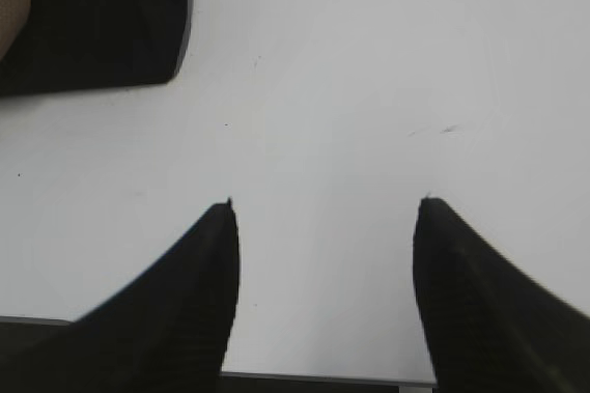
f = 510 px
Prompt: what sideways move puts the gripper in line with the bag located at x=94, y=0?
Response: left 15.8 centimetres

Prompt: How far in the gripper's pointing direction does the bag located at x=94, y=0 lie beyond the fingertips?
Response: 26.8 centimetres

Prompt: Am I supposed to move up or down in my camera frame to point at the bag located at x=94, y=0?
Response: up

